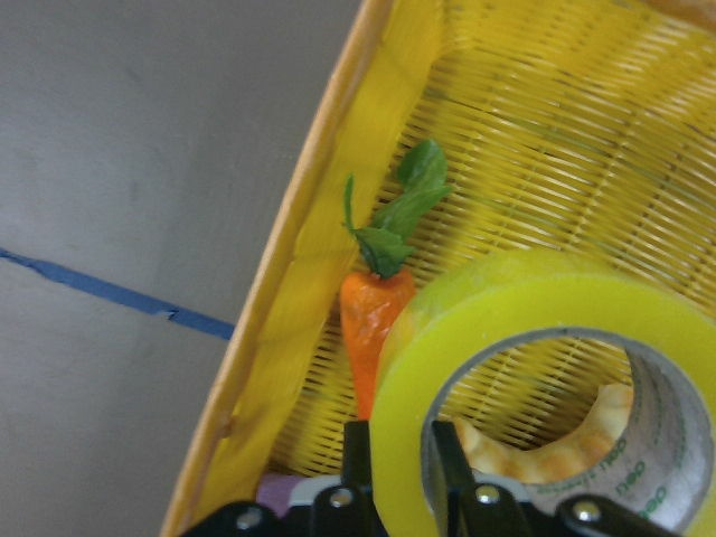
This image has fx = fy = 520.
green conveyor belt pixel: not visible
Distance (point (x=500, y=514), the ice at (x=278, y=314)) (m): ice not found
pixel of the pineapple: no pineapple in view
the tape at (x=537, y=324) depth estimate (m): 0.133
